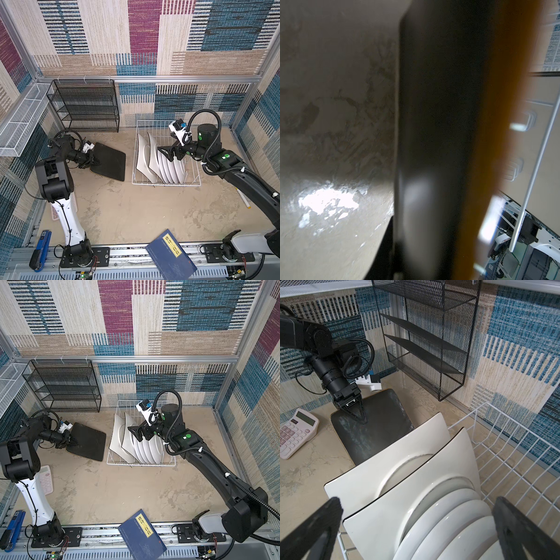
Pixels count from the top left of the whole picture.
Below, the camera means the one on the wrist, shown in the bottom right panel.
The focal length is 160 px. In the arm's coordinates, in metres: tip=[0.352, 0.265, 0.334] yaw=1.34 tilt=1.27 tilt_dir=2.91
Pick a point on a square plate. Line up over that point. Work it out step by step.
Square plate: at (375, 425)
Where the gripper would land: (416, 551)
Error right in the image ≈ -0.118 m
Error up in the image ≈ 0.288 m
Image right, in the arm's axes = (cos(yaw), sin(yaw)) = (cos(1.34), sin(1.34)) = (0.229, 0.973)
Image up, in the arm's axes = (-sin(yaw), cos(yaw)) = (-0.973, 0.229)
Move = error right × image right + error up × image up = -0.118 × (0.229, 0.973) + 0.288 × (-0.973, 0.229) = (-0.307, -0.049) m
Target = tip + move = (0.352, 0.265) + (-0.307, -0.049) = (0.045, 0.216) m
Distance to move = √((-0.307)² + (-0.049)²) = 0.311 m
Lined up to begin with (within 0.02 m)? 0.311 ≥ 0.02, so no
